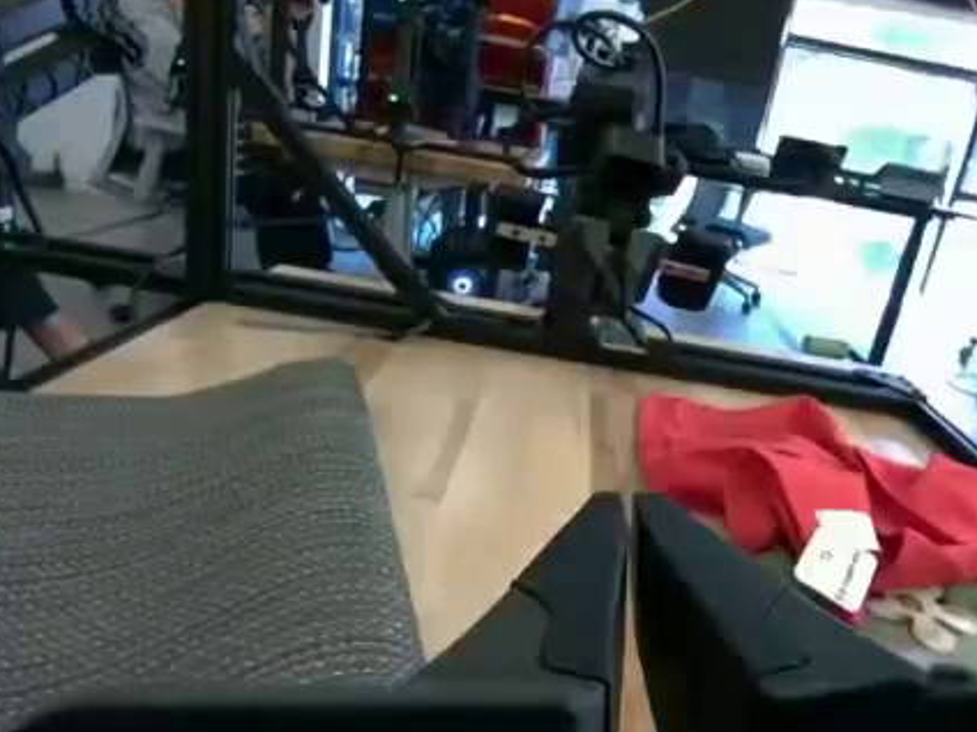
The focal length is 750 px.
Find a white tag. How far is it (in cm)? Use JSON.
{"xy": [839, 555], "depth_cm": 40.9}
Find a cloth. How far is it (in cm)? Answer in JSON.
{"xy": [756, 466], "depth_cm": 47.2}
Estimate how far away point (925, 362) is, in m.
4.103
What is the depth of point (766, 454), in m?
0.470
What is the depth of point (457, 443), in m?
0.544
